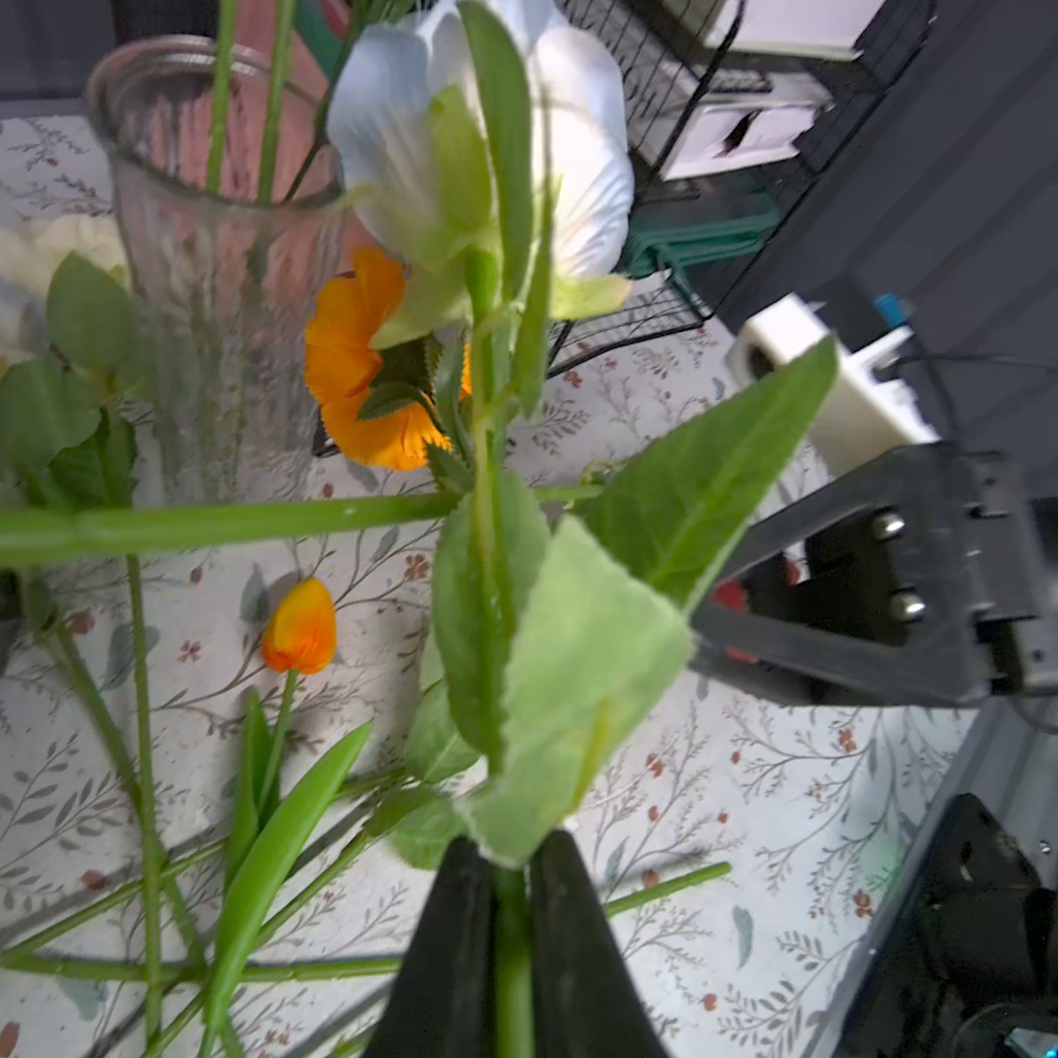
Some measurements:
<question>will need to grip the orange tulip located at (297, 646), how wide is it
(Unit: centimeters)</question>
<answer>About 3.2 centimeters.</answer>
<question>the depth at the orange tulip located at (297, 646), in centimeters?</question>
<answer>28.5 centimeters.</answer>
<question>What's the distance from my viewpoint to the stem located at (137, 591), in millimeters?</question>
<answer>Somewhere near 290 millimeters.</answer>
